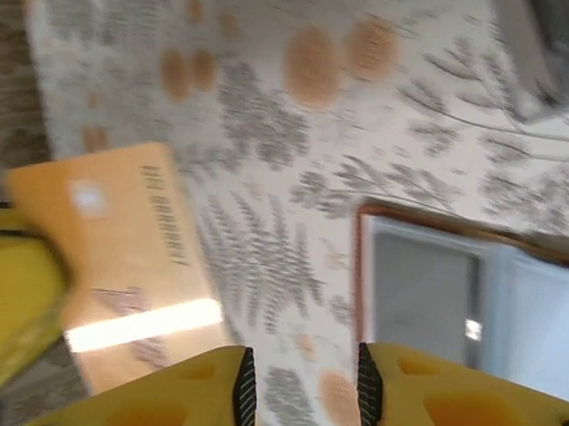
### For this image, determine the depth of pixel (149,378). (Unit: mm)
About 79mm.

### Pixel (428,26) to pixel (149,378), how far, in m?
About 0.176m.

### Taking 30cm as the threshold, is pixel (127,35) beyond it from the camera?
Yes.

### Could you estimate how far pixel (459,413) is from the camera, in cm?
About 7.3cm.

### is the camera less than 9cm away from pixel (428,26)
No.

